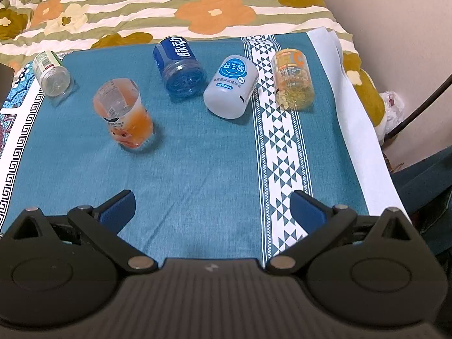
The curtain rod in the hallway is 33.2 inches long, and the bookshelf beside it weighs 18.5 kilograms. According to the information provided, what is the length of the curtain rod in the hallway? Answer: 33.2 inches
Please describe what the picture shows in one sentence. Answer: A two-fingered gripper is positioned over a cloth-covered surface on which several cup-like containers stand, with a floral-patterned fabric in the background.
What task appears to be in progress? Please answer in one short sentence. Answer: The gripper appears to be about to pick up or arrange the containers.
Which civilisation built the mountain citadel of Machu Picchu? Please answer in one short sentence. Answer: Machu Picchu was built by the Inca civilisation.
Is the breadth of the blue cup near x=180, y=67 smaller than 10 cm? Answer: Yep.
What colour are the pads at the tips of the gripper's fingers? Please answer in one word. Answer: Blue
